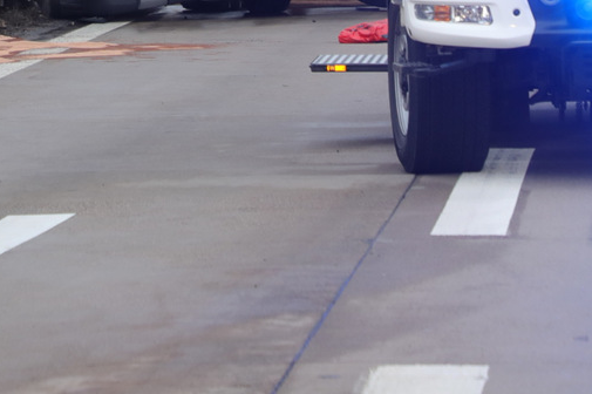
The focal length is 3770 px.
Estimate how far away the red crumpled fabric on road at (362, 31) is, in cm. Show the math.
Edge pixels: (337, 37), (388, 29)
Physical size ~ 34.3 cm
Apparent size = sqrt((388 - 337)**2 + (37 - 29)**2) = 52 px
Depth = focal length * physical size / apparent size = 3770 * 34.3 / 52 = 2486.7 cm
